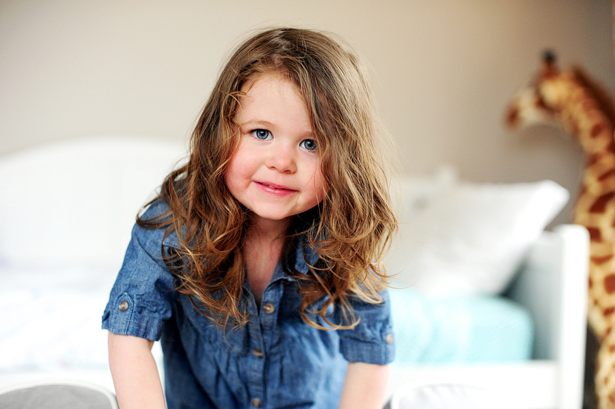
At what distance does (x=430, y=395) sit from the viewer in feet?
1.84

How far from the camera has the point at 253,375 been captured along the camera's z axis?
0.66 meters

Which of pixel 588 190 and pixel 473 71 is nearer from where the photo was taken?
pixel 588 190

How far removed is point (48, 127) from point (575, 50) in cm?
213

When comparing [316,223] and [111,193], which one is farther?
[111,193]

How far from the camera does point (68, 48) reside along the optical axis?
1679 mm

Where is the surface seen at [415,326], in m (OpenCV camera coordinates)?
(0.26, 0.30, 1.14)

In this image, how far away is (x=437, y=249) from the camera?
1.42 metres

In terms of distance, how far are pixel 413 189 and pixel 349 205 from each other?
4.44 feet

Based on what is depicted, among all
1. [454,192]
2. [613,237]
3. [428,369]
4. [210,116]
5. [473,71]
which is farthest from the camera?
[473,71]

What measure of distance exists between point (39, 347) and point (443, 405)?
89 cm

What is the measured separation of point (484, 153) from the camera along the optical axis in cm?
200

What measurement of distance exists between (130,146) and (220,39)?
0.51 m

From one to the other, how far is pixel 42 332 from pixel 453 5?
183 cm

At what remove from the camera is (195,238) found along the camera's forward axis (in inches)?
23.4

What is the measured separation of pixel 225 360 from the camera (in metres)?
0.66

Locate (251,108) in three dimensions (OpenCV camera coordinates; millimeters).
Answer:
(-66, -111, 544)

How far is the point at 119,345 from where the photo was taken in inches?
21.9

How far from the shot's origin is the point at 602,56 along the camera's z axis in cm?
199

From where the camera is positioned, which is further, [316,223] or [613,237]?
[613,237]

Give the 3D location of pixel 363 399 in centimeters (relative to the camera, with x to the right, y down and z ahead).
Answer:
(7, 26, 63)

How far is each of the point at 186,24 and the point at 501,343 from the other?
1475 millimetres

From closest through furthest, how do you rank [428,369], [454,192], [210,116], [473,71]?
[210,116], [428,369], [454,192], [473,71]
